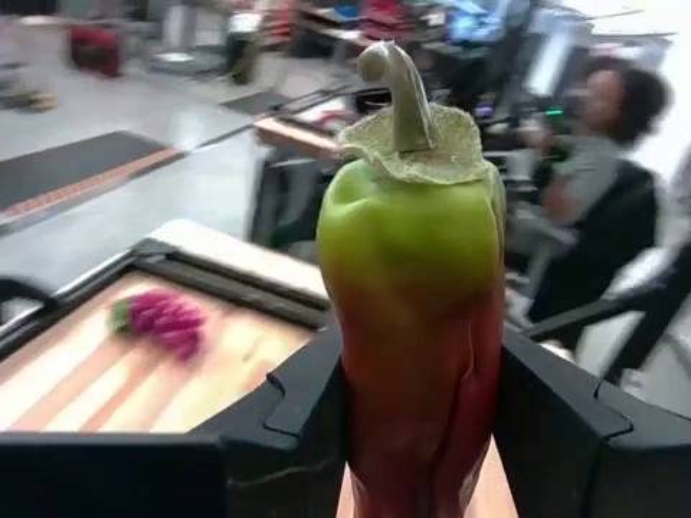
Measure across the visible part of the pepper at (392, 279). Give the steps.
Physical size ≈ 3.2 cm
Endpoints: (323, 279), (503, 279)
Size in pixels = 503 - 323 = 180 px
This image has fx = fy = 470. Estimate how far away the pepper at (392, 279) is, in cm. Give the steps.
Depth = focal length · physical size / size in pixels = 470 · 3.2 / 180 = 8.4 cm
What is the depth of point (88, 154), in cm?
303.3
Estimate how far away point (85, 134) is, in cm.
328.8
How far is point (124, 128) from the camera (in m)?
3.568
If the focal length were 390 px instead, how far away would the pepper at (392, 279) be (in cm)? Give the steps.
Depth = focal length · physical size / size in pixels = 390 · 3.2 / 180 = 6.9 cm
